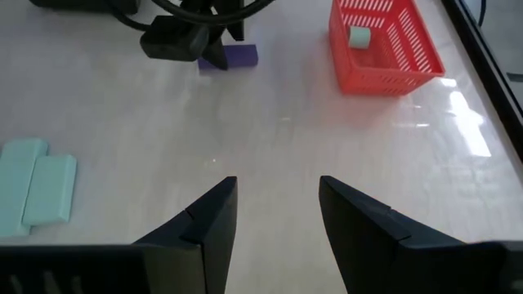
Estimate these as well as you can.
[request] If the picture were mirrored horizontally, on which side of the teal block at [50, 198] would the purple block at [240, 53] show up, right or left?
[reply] left
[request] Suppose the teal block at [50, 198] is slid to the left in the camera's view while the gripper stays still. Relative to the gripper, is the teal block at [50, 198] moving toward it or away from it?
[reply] away from it
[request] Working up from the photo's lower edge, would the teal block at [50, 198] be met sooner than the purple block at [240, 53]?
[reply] yes
